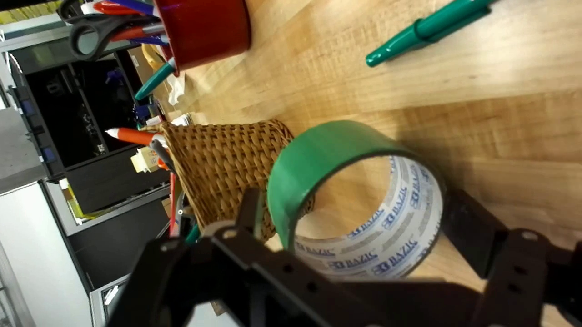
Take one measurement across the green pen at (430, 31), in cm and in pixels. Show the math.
True size ~ 1.2 cm
Edges: (423, 18), (436, 42)
Size in pixels = sqrt((436 - 423)**2 + (42 - 18)**2) = 27 px
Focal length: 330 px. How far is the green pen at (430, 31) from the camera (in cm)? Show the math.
Depth = focal length * true size / size in pixels = 330 * 1.2 / 27 = 14.7 cm
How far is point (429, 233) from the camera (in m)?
0.170
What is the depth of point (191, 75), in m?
0.731
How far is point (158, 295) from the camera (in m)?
0.084
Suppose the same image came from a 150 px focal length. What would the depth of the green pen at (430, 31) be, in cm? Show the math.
Depth = focal length * true size / size in pixels = 150 * 1.2 / 27 = 6.7 cm
